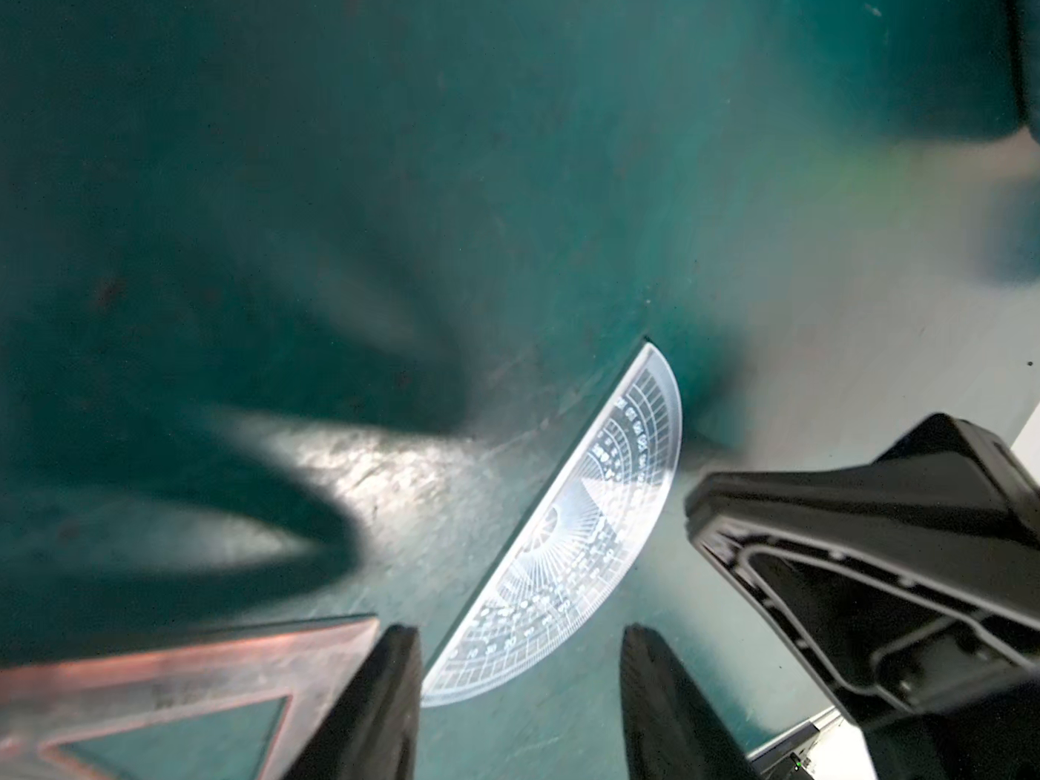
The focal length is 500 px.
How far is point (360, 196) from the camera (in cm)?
7.4
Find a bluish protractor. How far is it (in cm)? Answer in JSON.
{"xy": [590, 530], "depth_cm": 14.4}
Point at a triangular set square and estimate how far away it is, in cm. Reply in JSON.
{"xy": [50, 715], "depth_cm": 7.8}
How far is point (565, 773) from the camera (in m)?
0.205
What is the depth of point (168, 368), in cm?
6.9
